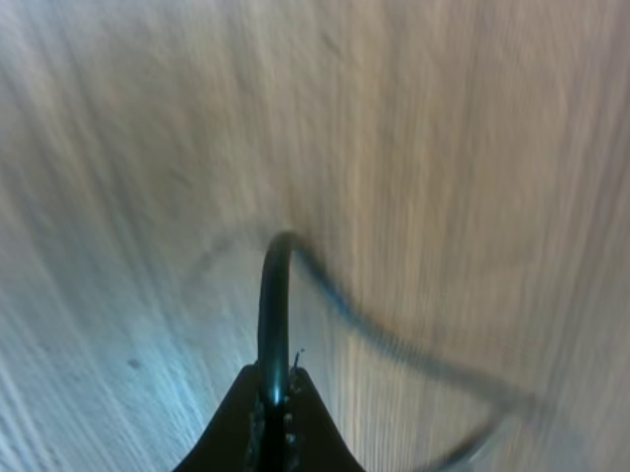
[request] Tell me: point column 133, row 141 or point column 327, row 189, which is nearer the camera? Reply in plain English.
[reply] point column 133, row 141
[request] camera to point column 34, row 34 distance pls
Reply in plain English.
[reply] That's 0.101 m.
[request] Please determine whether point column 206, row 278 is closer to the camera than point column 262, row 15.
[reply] no
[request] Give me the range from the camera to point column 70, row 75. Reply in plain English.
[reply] Roughly 0.108 m.
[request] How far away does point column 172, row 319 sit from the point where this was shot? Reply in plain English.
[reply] It's roughly 0.154 m from the lens.
